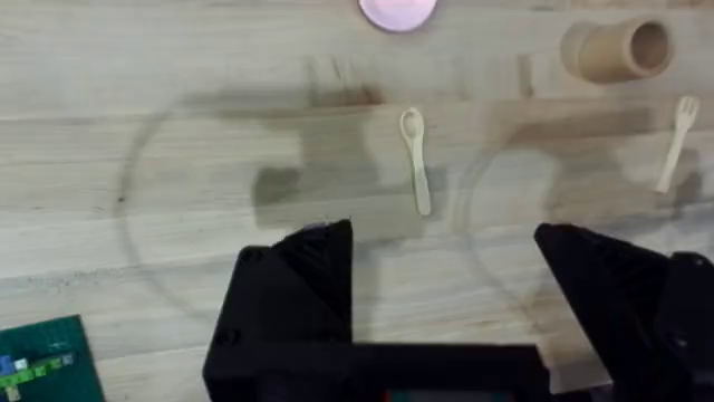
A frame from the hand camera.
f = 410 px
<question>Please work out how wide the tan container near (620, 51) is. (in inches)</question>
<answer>Approximately 2.2 inches</answer>
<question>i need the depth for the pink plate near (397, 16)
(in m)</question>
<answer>Approximately 0.383 meters</answer>
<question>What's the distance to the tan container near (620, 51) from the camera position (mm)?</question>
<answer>Approximately 386 millimeters</answer>
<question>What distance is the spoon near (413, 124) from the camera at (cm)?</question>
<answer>Approximately 41.1 centimeters</answer>
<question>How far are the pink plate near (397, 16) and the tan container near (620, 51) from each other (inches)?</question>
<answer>Approximately 8.5 inches</answer>
